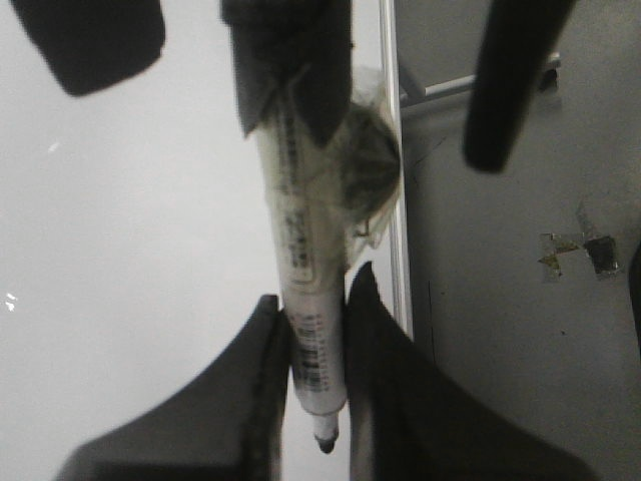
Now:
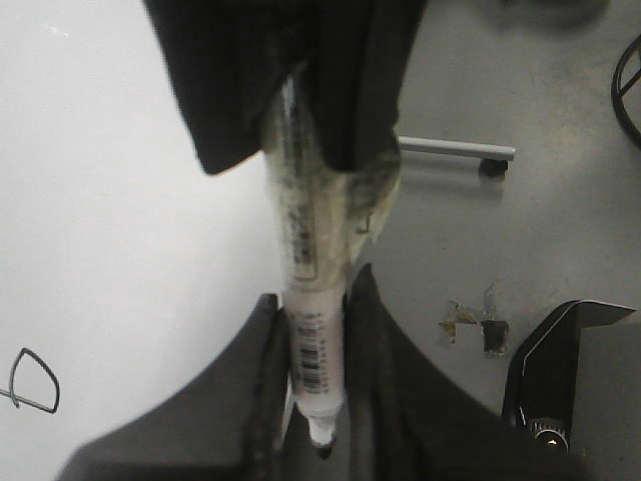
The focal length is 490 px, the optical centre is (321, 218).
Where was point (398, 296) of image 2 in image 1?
[486, 246]
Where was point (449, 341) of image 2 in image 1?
[555, 275]
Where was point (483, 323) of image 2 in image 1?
[585, 245]
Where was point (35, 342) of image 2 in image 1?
hidden
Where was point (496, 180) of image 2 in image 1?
[548, 93]
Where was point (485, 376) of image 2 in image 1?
[605, 298]
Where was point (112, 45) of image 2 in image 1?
[124, 156]
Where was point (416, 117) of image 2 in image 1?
[442, 59]
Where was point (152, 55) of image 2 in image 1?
[164, 148]
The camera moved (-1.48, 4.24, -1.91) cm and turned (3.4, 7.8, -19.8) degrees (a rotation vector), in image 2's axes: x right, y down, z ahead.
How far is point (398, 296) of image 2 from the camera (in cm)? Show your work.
Match in image 1: (486, 246)
Lens distortion: small
Without the rotation = (486, 246) rotated by (-3.4, -7.8, 19.8) degrees = (393, 315)
Shift in y = 315 − 296 = 19 px
Pixels from centre = 315 − 218 = 97 px
Depth = (focal length × move down − pixels from centre × move ahead) ÷ shift = (490 × 4.24 − 97 × (-1.91)) ÷ 19 = (2077.6 − (-185.27)) ÷ 19 = 2262.87 ÷ 19 = 119.1 cm
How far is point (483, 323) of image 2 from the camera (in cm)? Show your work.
Match in image 1: (585, 245)
Lens distortion: small
Without the rotation = (585, 245) rotated by (-3.4, -7.8, 19.8) degrees = (480, 344)
Shift in y = 344 − 323 = 21 px
Pixels from centre = 344 − 218 = 126 px
Depth = (focal length × move down − pixels from centre × move ahead) ÷ shift = (490 × 4.24 − 126 × (-1.91)) ÷ 21 = (2077.6 − (-240.66)) ÷ 21 = 2318.26 ÷ 21 = 110.4 cm
